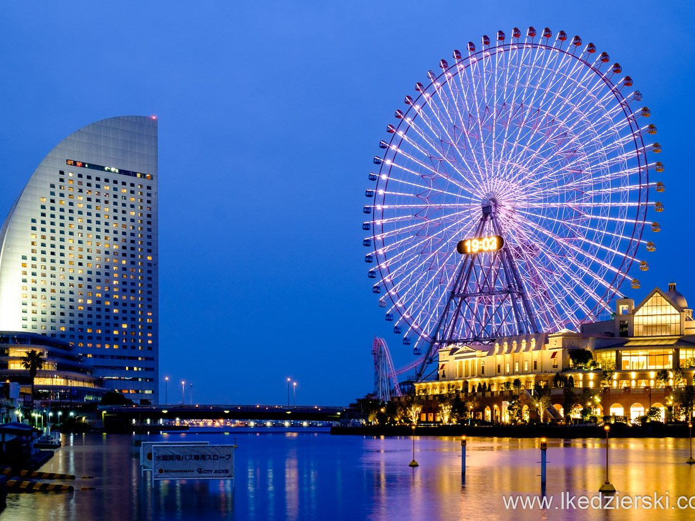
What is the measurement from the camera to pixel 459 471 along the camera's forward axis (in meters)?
54.4

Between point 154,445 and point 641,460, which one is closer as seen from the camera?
point 154,445

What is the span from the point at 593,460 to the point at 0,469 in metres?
38.5

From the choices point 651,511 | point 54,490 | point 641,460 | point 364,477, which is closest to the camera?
point 651,511

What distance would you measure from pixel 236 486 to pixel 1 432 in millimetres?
17760

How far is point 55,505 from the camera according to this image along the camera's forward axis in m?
35.8

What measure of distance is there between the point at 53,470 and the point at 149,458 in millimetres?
12519

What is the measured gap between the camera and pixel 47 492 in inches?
1591

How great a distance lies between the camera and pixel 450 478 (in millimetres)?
49090

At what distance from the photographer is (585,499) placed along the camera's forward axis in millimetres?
37141

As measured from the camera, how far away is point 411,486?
4480 cm

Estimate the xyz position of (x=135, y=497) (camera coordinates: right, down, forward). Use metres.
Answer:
(-8.86, 9.92, 39.27)

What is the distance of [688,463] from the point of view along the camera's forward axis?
190ft

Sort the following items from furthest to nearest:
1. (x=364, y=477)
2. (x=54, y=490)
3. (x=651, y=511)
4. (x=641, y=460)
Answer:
(x=641, y=460)
(x=364, y=477)
(x=54, y=490)
(x=651, y=511)

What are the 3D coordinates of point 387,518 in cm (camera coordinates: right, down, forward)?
(142, 909, 3313)

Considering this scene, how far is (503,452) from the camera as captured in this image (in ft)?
254

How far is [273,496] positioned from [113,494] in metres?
6.94

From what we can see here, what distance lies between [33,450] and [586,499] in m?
48.4

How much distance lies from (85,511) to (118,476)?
18091 mm

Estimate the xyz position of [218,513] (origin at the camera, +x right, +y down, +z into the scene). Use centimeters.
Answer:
(-471, 926, 3438)

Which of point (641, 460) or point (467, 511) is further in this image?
point (641, 460)

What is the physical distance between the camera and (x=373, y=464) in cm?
6526

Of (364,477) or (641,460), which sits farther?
(641,460)
